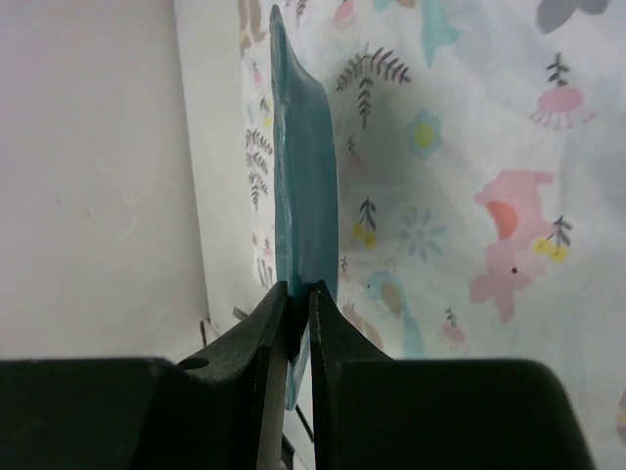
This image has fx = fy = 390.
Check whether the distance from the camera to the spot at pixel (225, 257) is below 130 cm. yes
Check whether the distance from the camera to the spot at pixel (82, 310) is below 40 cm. no
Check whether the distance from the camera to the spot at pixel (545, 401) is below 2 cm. no
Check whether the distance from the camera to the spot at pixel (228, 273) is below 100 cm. yes
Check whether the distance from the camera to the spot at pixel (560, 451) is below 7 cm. yes
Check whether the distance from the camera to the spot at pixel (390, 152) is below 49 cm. yes
